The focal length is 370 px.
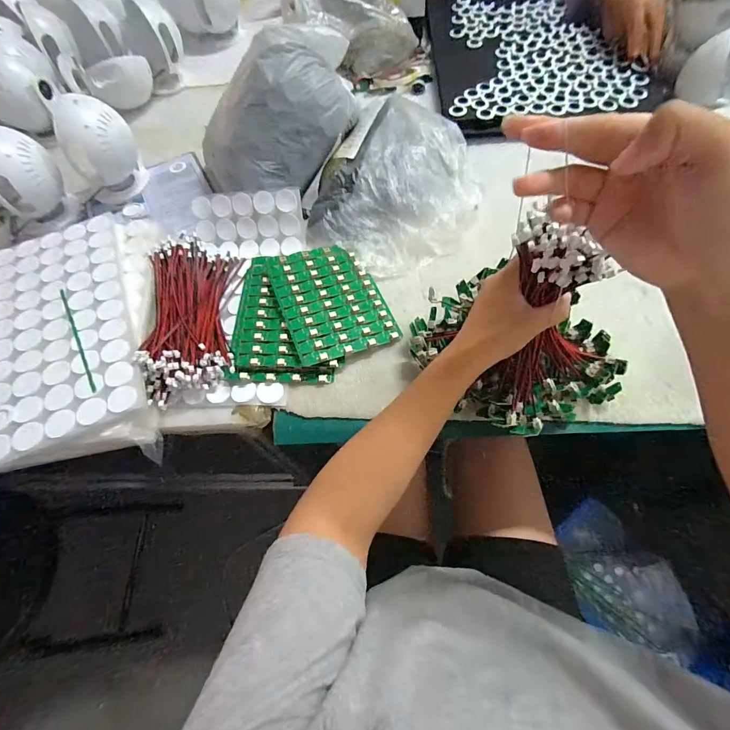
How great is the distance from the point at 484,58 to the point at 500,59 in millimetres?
29

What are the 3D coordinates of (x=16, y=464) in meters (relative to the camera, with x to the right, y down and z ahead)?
(-0.344, 0.097, 0.362)

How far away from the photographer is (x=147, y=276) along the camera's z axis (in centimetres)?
46.2

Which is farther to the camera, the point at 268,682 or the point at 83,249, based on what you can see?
the point at 83,249

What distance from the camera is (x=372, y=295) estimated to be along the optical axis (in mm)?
464

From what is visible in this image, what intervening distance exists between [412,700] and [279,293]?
0.39m

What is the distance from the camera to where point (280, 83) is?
449 mm

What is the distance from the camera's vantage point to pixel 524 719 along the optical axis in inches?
8.96

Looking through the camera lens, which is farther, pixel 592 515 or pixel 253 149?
pixel 592 515

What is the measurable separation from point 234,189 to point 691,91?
69.6 centimetres

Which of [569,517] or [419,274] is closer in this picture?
[419,274]

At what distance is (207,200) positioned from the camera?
1.670 ft

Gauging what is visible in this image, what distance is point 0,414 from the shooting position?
0.37 meters

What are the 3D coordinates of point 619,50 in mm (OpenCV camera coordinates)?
(442, -547, 631)

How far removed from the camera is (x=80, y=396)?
0.38 meters

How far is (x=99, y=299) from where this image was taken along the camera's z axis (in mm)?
436

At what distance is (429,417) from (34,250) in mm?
546

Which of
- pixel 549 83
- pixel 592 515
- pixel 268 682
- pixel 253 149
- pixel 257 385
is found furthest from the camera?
pixel 592 515

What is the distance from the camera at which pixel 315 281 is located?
0.46 m

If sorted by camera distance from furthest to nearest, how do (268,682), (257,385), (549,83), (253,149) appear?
(549,83) > (253,149) > (257,385) > (268,682)

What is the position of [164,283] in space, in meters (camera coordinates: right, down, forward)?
(-0.252, -0.104, 0.460)

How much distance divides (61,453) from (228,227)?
0.34 meters

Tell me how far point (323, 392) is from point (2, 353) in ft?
1.17
